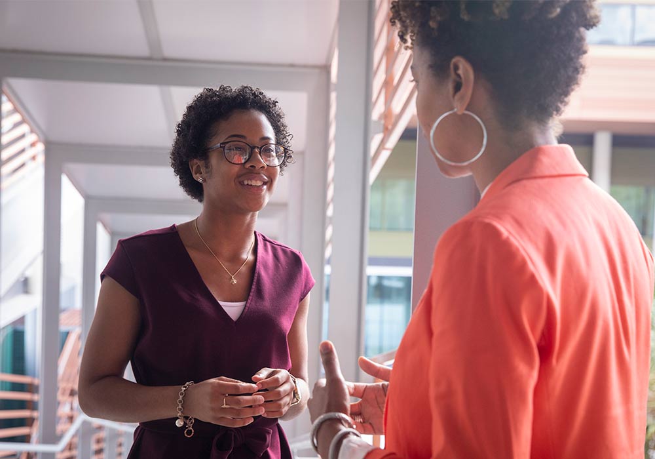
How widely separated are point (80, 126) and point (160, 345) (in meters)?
3.10

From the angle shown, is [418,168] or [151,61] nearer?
[418,168]

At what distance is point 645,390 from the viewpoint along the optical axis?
3.05 ft

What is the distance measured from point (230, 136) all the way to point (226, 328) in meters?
0.51

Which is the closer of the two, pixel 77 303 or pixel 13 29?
pixel 13 29

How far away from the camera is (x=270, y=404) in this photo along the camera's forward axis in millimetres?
1464

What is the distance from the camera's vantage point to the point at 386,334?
8.41 meters

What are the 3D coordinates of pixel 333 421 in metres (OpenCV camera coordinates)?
(0.01, 0.32, 1.04)

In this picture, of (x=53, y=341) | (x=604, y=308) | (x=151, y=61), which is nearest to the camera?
(x=604, y=308)

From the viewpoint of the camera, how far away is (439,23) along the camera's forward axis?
866mm

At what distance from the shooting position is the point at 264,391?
4.87 feet

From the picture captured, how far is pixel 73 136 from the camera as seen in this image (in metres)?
4.30

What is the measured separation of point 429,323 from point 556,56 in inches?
15.4

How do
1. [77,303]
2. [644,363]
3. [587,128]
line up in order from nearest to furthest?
[644,363]
[587,128]
[77,303]

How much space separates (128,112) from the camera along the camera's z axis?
3.89 meters

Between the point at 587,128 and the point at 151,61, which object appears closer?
the point at 151,61

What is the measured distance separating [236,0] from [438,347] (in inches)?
92.3

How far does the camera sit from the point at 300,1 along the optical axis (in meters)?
2.73

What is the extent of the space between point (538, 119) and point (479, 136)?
0.08m

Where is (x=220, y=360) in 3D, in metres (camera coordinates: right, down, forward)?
(-0.26, 0.32, 1.53)

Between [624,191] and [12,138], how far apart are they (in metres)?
7.41

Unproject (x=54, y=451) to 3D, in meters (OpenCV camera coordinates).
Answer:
(-1.69, 1.37, 3.88)

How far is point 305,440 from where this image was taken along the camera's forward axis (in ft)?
9.33
